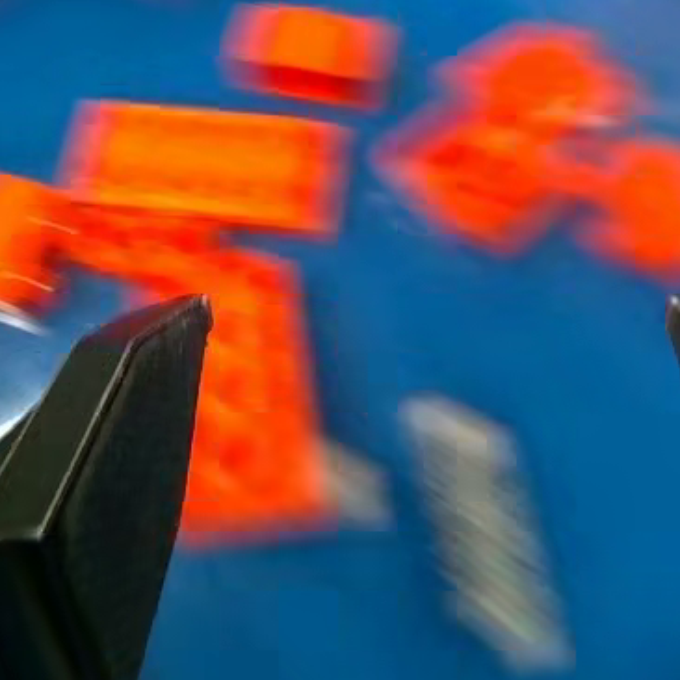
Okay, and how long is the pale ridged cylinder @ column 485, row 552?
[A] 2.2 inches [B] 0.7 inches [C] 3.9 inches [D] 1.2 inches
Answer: A
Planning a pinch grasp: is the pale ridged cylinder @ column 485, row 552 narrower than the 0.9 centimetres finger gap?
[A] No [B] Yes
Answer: A
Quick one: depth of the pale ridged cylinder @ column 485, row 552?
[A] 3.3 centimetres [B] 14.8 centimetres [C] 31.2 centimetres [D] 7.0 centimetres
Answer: B
